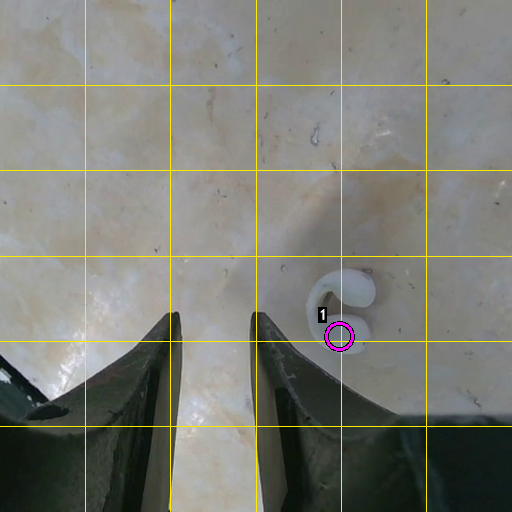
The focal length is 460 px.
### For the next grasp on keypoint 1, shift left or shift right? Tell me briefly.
Looks like right.

